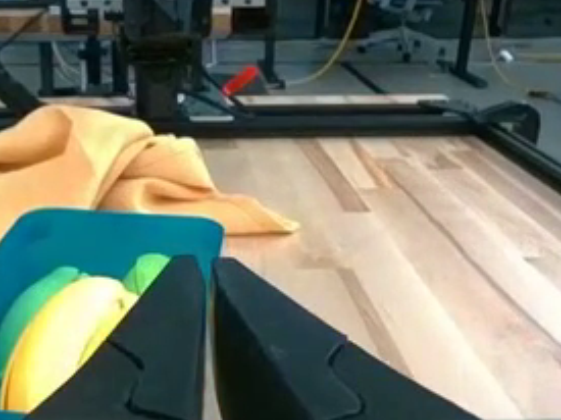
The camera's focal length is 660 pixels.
I need the actual distance from point (72,365) to point (253,1), not the on-screen one. Answer: 41.0cm
Please report the distance between the lens and point (227,176). Answer: 64.0cm
Relative to the camera, is point (72,365) nearer than point (474,88)? Answer: yes
Tell me how far into the scene point (253,1) sits, measured from the camera. Answer: 60.6cm
Work out how far point (27,337) is from the camera's viewpoint. Answer: 30.1cm
